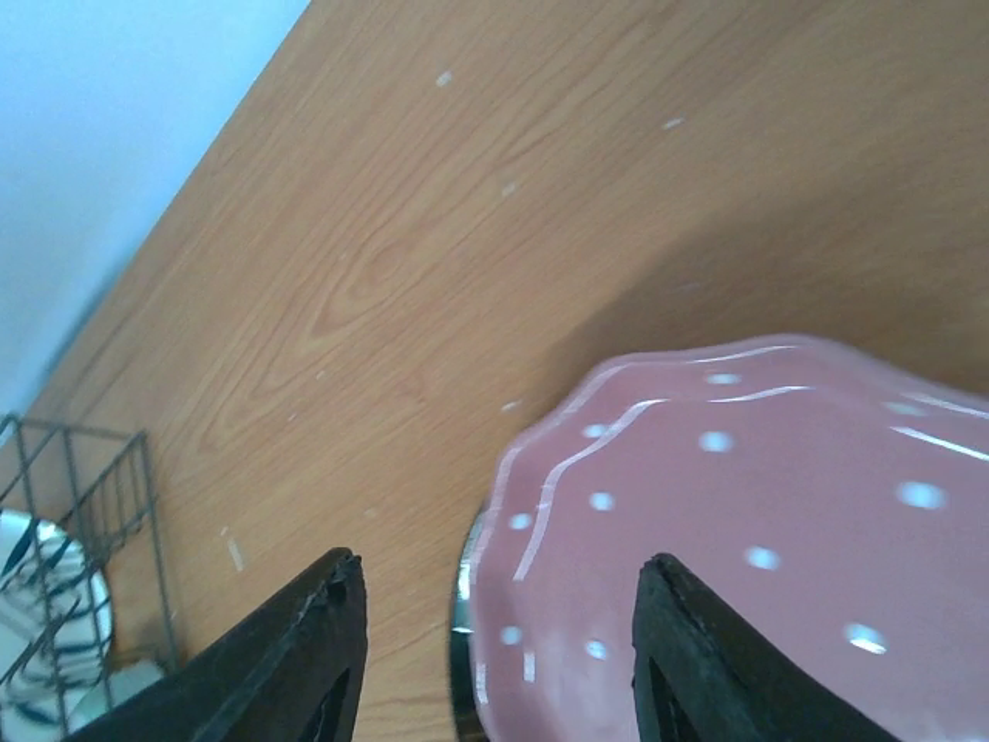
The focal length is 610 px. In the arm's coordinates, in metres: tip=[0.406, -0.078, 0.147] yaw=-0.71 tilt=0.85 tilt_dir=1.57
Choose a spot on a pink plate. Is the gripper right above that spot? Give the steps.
Pink plate: at (742, 526)
Spot straight below the gripper: (714, 511)
Error right in the image ≈ 0.008 m
Error up in the image ≈ -0.003 m
Image right, in the arm's axes = (cos(yaw), sin(yaw)) = (cos(-0.71), sin(-0.71)) = (0.758, -0.652)
Image up, in the arm's axes = (-sin(yaw), cos(yaw)) = (0.652, 0.758)
Move = error right × image right + error up × image up = 0.008 × (0.758, -0.652) + (-0.003) × (0.652, 0.758) = (0.004, -0.007) m
Target = tip + move = (0.406, -0.078) + (0.004, -0.007) = (0.410, -0.085) m
Length of the move = √(0.004² + (-0.007)²) = 0.008 m
Lined up (within 0.02 m)? 0.008 < 0.02, so yes
